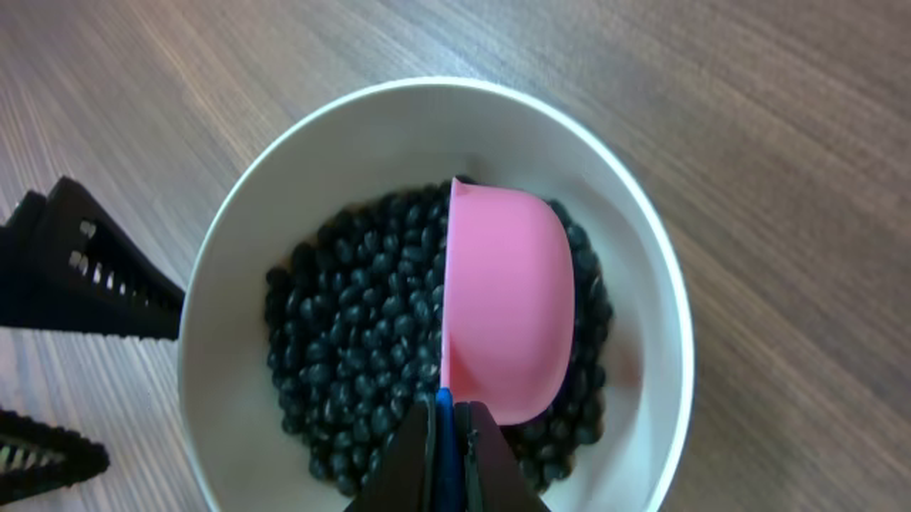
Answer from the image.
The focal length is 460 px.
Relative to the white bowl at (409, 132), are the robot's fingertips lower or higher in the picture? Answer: In the picture, the robot's fingertips appear lower than the white bowl at (409, 132).
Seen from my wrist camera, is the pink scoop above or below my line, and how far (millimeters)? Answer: Looks like 11 millimeters up.
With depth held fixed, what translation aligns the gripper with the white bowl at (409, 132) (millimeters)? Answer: Shift it 16 millimeters to the left and 41 millimeters up.
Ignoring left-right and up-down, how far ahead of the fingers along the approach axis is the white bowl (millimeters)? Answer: The white bowl: 101 millimeters.
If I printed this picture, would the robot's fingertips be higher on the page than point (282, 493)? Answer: Yes.
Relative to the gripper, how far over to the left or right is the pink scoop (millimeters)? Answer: Looks like 16 millimeters to the right.
